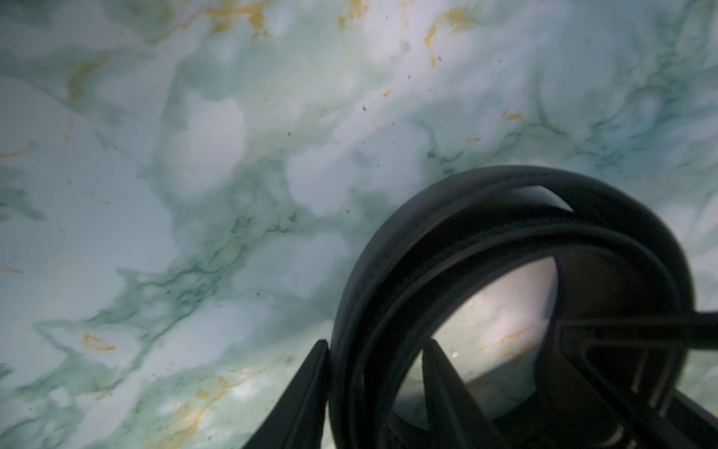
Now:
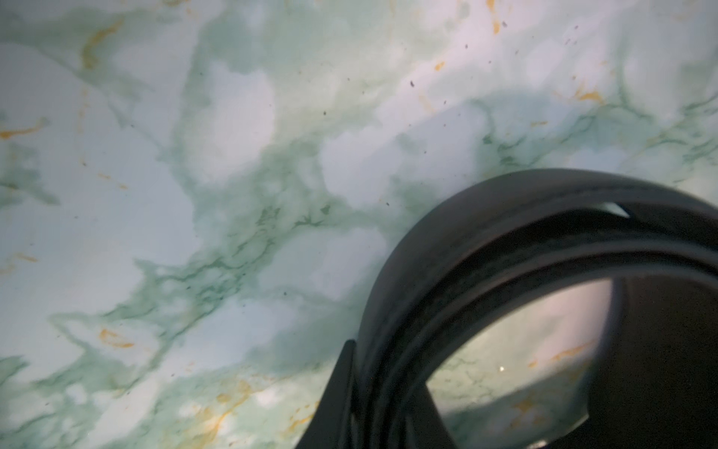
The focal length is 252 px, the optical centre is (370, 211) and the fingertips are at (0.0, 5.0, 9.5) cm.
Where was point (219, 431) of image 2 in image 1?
[198, 425]
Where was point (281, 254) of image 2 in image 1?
[254, 258]
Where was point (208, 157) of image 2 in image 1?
[185, 174]
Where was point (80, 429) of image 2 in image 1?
[63, 431]
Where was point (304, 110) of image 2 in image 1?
[271, 132]
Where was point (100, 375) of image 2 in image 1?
[83, 378]
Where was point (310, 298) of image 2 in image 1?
[281, 297]
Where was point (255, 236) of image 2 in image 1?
[230, 243]
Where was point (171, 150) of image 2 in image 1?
[151, 169]
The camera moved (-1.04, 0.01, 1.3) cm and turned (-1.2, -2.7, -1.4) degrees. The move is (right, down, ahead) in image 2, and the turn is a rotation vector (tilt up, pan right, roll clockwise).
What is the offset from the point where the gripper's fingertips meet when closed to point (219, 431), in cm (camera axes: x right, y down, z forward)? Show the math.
Same point in image 1: (198, 425)
Lens distortion: small
Without the rotation = (198, 425) rotated by (1.2, 2.7, 1.4) degrees = (213, 406)
Parallax in y = 406 - 431 = -25 px
Pixels from centre = 406 - 211 = 195 px
Depth = (focal length * move down - pixels from centre * move ahead) / parallax = (252 * 0.01 - 195 * 1.3) / (-25) = (2.52 - 253.5) / (-25) = -250.98 / (-25) = 10.0 cm
Right of the camera ~ -6.0 cm
Down from the camera ~ 8.2 cm
From the fingertips = (right, down, depth) - fingertips = (-6.0, 8.2, 10.0) - (0.0, 5.0, 9.5) = (-6.0, 3.2, 0.5) cm
Between the fingers? no
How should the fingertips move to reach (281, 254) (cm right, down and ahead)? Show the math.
Same point in image 1: (254, 258)
Lens distortion: small
Without the rotation = (254, 258) rotated by (1.2, 2.7, 1.4) degrees = (267, 249)
Parallax in x = 267 - 281 = -14 px
Pixels from centre = 267 - 370 = -103 px
Depth = (focal length * move right - pixels from centre * move ahead) / parallax = (252 * (-1.04) - (-103) * 1.3) / (-14) = (-262.08 - (-133.9)) / (-14) = -128.18 / (-14) = 9.2 cm
Right of the camera = (x - centre x) * depth / focal length = (281 - 370) * 9.2 / 252 = -3.2 cm
Down from the camera = (y - centre y) * depth / focal length = (254 - 211) * 9.2 / 252 = 1.6 cm
From the fingertips = (right, down, depth) - fingertips = (-3.2, 1.6, 9.2) - (0.0, 5.0, 9.5) = (-3.2, -3.4, -0.3) cm
Between the fingers? no
